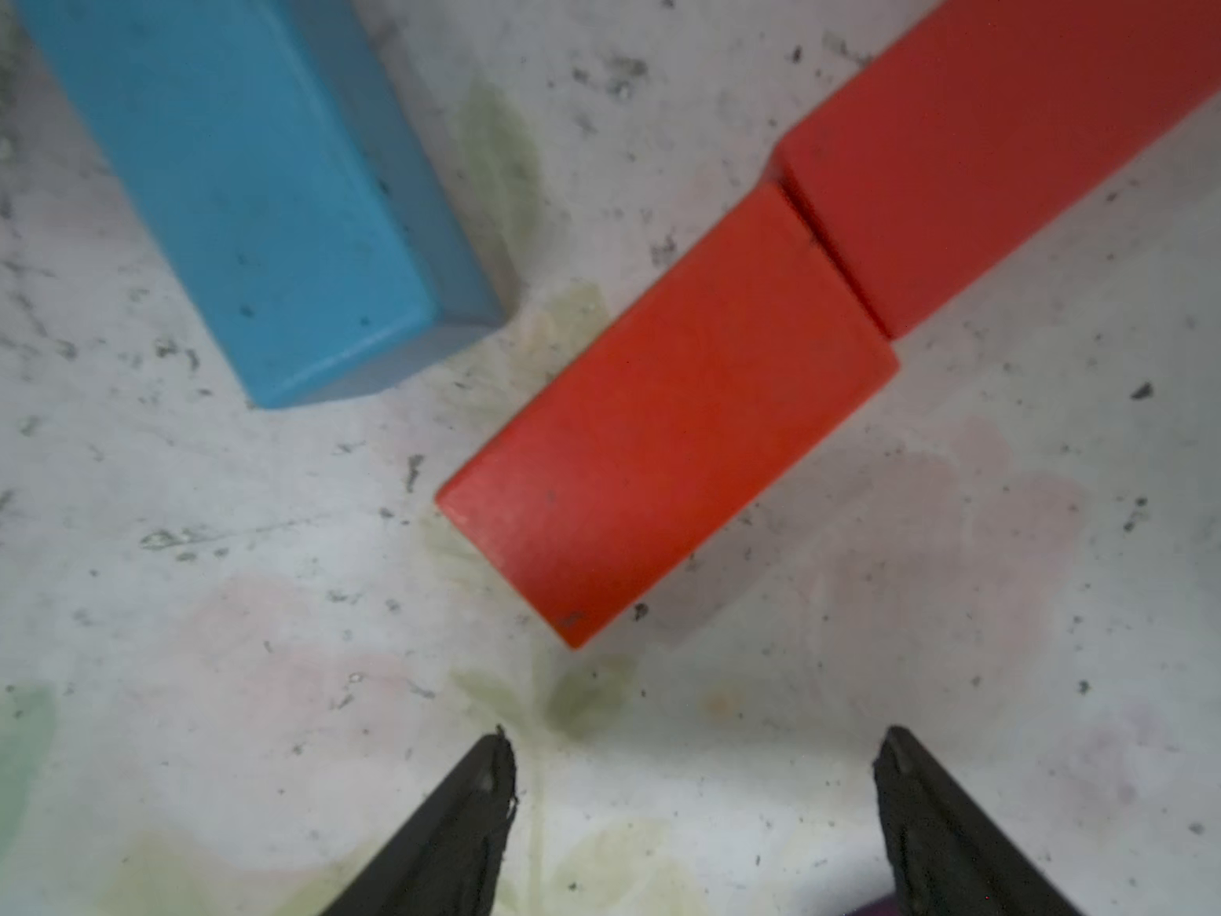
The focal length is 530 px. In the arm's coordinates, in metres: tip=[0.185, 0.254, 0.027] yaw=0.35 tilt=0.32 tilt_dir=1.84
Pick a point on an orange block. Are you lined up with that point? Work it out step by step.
Orange block: pixel (751, 351)
Where the gripper would land: (689, 710)
Gap right in the picture: about 0.007 m
Gap up in the picture: about 0.068 m
Picture right, in the arm's axes = (cos(yaw), sin(yaw)) = (cos(0.35), sin(0.35)) = (0.939, 0.343)
Picture up, in the arm's axes = (-sin(yaw), cos(yaw)) = (-0.343, 0.939)
Move = gap right * picture right + gap up * picture up = 0.007 * (0.939, 0.343) + 0.068 * (-0.343, 0.939) = (-0.017, 0.066) m
Target = tip + move = (0.185, 0.254) + (-0.017, 0.066) = (0.168, 0.320) m
Length of the move = sqrt((-0.017)^2 + 0.066^2) = 0.068 m
Lined up (within 0.02 m)? 0.068 >= 0.02, so no
